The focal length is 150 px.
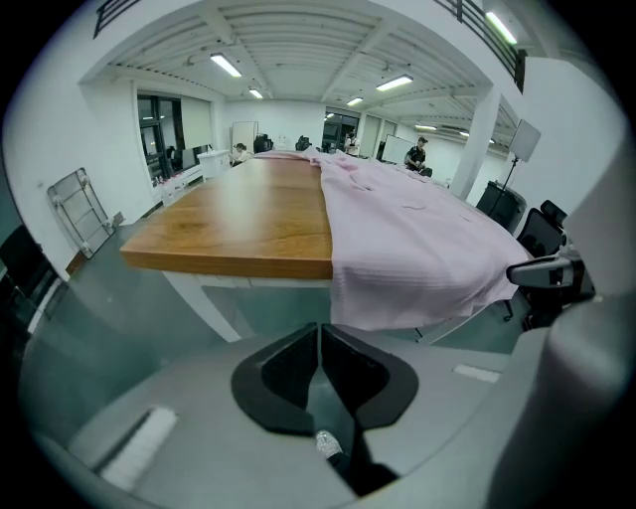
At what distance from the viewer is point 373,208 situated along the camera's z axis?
0.187m

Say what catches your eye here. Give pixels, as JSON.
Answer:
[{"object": "folding rack", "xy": [84, 210]}]

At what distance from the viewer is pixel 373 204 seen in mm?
199

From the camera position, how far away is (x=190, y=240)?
0.394 ft

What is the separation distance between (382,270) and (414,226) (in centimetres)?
10.2

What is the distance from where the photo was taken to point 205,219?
14.9 cm

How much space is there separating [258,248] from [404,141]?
246.37 inches

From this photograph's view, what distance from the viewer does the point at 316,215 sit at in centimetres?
17.6

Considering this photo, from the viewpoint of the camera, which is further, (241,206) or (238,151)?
(238,151)

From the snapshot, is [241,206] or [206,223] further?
[241,206]

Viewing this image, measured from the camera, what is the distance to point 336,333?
89mm

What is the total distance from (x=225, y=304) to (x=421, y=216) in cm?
36.6

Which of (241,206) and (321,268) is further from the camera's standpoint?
(241,206)

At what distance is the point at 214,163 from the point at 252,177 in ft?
13.924

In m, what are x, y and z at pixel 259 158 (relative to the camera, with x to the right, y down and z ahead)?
(-0.219, -0.364, 0.511)

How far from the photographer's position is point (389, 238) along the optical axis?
14.3 centimetres

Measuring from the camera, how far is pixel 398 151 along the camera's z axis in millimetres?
4263

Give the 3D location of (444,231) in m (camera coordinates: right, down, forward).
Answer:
(0.190, -0.030, 0.181)
